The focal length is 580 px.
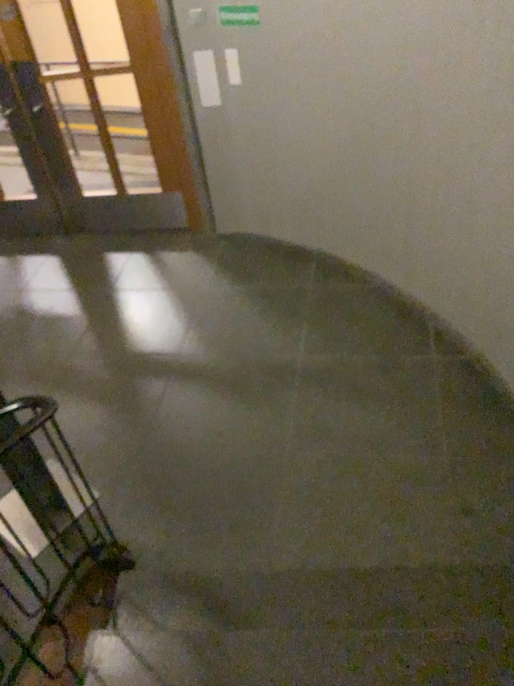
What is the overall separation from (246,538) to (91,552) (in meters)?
0.63

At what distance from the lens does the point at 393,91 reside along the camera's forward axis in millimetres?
2857

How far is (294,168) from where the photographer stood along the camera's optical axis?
12.2ft

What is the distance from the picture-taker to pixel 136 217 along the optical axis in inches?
181

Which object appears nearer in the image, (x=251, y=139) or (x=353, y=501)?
(x=353, y=501)

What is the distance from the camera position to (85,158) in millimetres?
4367

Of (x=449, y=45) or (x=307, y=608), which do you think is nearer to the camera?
(x=307, y=608)

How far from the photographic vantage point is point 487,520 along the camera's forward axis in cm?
234

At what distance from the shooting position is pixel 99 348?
3539mm

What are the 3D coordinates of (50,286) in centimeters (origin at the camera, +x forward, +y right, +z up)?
(418, -148, 35)

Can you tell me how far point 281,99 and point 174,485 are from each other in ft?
7.62

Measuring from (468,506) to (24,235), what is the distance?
157 inches

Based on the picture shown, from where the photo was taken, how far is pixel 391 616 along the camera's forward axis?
75.0 inches

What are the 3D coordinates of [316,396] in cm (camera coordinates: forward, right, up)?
(300, 31, -32)

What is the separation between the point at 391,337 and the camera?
10.7 feet

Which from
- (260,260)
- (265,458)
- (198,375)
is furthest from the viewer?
(260,260)

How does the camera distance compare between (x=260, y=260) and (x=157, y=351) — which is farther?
(x=260, y=260)

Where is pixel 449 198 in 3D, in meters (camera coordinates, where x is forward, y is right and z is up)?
(2.81, 0.94, 0.67)

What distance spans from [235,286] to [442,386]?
5.05 feet

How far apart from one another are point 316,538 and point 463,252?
154 centimetres

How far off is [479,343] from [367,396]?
640mm

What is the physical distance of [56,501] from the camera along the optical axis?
233cm

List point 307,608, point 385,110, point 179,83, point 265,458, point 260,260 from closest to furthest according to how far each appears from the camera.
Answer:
point 307,608, point 265,458, point 385,110, point 179,83, point 260,260
